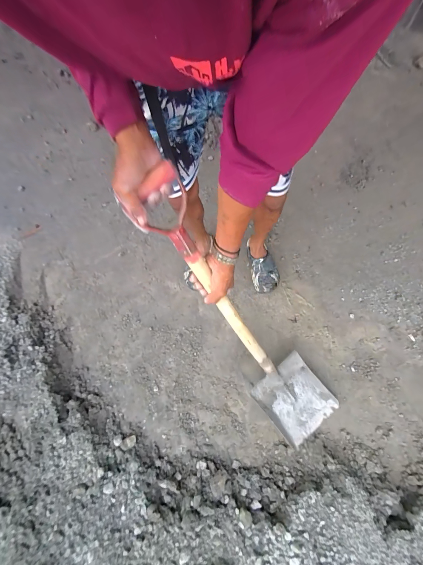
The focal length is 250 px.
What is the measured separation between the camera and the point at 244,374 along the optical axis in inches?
39.11

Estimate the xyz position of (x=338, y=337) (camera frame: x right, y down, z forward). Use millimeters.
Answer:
(525, 227, 1017)

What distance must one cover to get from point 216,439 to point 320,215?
1.073 meters

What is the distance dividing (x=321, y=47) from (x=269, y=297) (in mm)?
955

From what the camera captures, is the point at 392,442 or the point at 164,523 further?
the point at 392,442

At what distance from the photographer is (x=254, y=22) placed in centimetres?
17.1

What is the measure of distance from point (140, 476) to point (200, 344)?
0.488 m

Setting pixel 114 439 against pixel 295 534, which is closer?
pixel 295 534

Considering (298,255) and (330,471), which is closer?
(330,471)

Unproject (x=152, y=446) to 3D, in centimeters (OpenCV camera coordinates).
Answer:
(-22.1, 60.8, 91.8)

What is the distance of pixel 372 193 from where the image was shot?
3.990 ft

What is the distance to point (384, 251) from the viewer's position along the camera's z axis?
3.704ft

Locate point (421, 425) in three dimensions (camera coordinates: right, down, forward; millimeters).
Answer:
(805, 548, 947)

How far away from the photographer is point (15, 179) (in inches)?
52.65

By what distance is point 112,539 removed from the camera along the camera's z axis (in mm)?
767

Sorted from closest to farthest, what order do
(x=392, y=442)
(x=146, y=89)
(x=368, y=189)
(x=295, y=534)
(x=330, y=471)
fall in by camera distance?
(x=146, y=89), (x=295, y=534), (x=330, y=471), (x=392, y=442), (x=368, y=189)

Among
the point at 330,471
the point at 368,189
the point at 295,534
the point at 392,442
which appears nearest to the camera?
the point at 295,534

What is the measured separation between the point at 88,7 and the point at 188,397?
1.034m

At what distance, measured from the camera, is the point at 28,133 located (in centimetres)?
144.9

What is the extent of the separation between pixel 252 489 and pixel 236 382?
34.2 cm

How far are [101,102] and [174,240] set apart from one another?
231mm

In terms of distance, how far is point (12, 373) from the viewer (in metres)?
0.921

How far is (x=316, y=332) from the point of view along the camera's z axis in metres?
1.025
